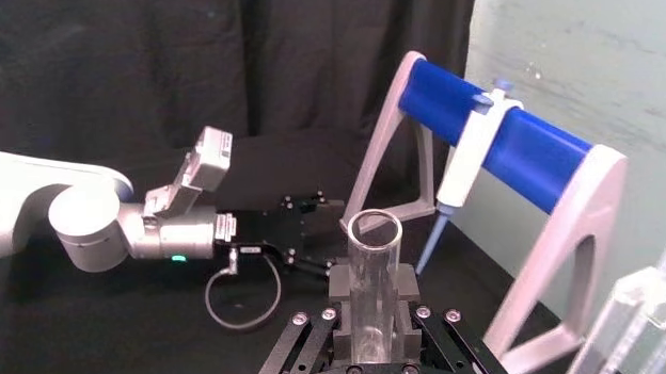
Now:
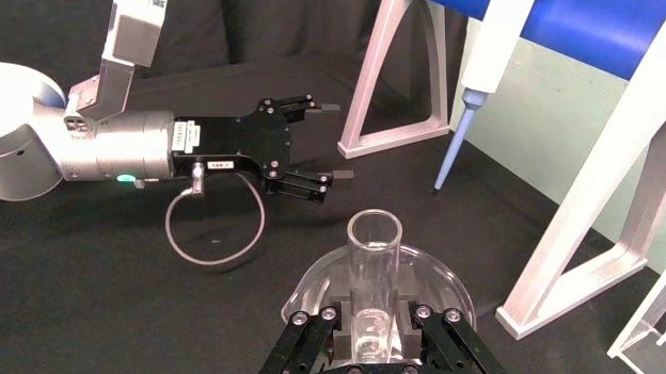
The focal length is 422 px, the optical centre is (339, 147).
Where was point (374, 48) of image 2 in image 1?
[373, 148]
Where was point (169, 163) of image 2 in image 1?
[212, 248]
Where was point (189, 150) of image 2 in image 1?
[228, 239]
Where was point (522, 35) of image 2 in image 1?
[483, 166]
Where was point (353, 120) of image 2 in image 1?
[354, 203]
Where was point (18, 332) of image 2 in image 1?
out of view
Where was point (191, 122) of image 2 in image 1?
[229, 214]
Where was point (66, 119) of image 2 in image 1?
[144, 218]
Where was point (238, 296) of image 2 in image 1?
[257, 354]
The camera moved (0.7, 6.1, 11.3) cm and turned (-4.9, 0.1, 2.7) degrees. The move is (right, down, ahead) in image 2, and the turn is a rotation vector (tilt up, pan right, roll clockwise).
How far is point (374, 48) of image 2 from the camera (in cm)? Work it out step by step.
Same point in image 1: (373, 148)
Lens distortion: small
Without the rotation = (373, 148) rotated by (4.9, -0.1, -2.7) degrees = (372, 110)
Parallax in y = 110 - 48 = 62 px
Pixels from centre = 110 - 147 = -37 px
Depth = (focal length * move down - pixels from centre * move ahead) / parallax = (422 * 6.1 - (-37) * 11.3) / 62 = (2574.2 - (-418.1)) / 62 = 2992.3 / 62 = 48.3 cm
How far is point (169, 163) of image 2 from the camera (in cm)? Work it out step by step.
Same point in image 1: (212, 248)
Lens distortion: small
Without the rotation = (212, 248) rotated by (4.9, -0.1, -2.7) degrees = (217, 216)
Parallax in y = 216 - 163 = 53 px
Pixels from centre = 216 - 147 = 69 px
Depth = (focal length * move down - pixels from centre * move ahead) / parallax = (422 * 6.1 - 69 * 11.3) / 53 = (2574.2 - 779.7) / 53 = 1794.5 / 53 = 33.9 cm
